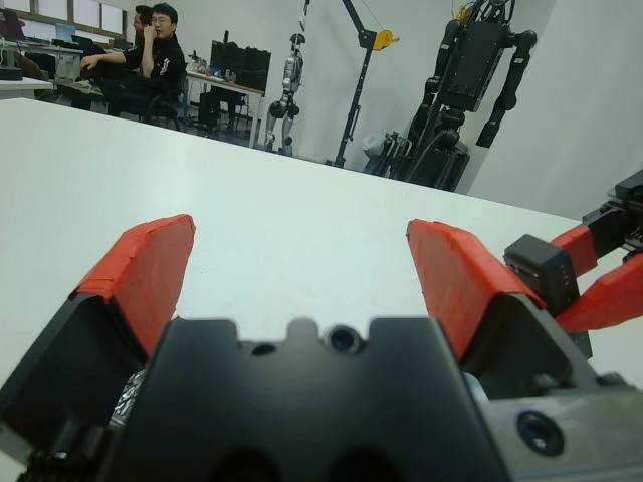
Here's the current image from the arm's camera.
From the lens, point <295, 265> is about 280 millimeters away.
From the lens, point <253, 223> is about 341 millimeters away.
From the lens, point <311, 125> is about 3166 millimeters away.
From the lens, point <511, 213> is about 713 millimeters away.
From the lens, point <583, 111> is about 2444 millimeters away.
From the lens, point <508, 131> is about 2571 millimeters away.
